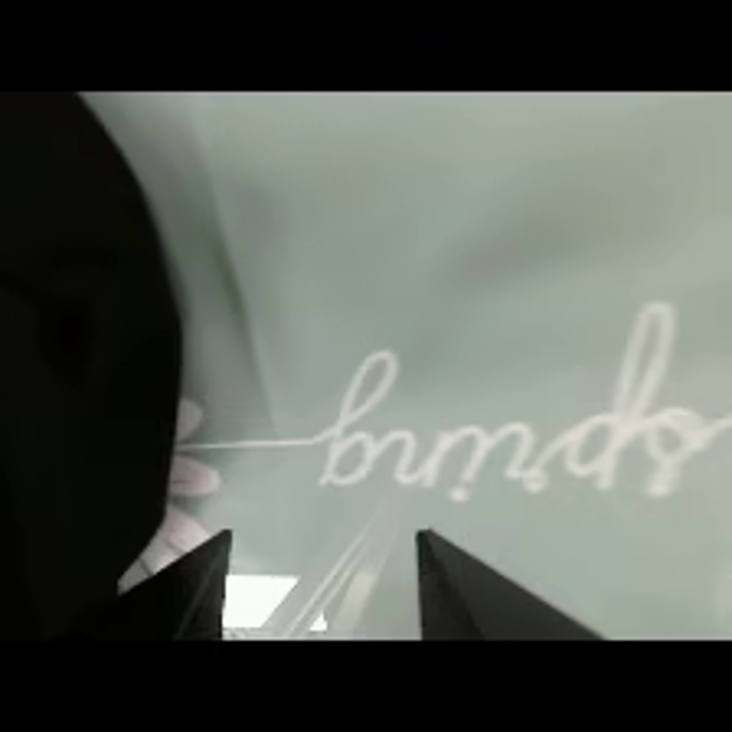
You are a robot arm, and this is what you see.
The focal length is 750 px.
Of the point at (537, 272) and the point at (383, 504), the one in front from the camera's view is the point at (537, 272).
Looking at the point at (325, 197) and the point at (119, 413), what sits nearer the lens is the point at (325, 197).
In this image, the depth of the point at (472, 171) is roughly 18.2cm.
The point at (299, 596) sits 24.5cm from the camera.
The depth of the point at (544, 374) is 18.8cm.
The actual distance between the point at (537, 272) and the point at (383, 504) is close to 8.0cm.
